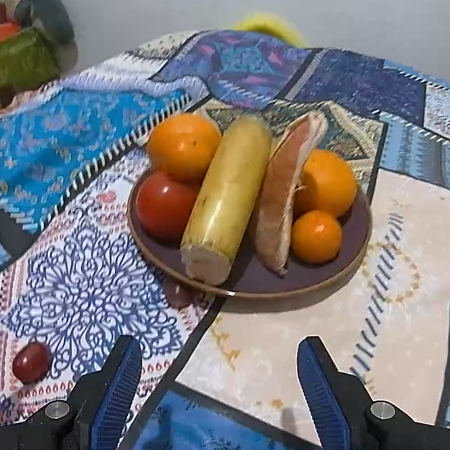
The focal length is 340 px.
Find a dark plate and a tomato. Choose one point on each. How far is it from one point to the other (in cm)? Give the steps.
Dark plate: at (343, 260), depth ≈ 22.4 cm
Tomato: at (167, 205), depth ≈ 22.2 cm
Offset in the image plane ≈ 12.5 cm
Depth offset = 22.4 - 22.2 = 0.2 cm
Distance = √(offset in the image plane² + depth offset²) = √(12.5² + 0.2²) = 12.5 cm
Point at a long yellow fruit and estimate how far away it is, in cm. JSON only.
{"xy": [227, 197], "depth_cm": 19.4}
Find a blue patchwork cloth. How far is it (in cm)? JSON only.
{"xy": [95, 294], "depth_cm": 22.7}
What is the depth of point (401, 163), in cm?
34.8
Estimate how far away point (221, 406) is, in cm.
17.6
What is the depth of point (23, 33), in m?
1.073
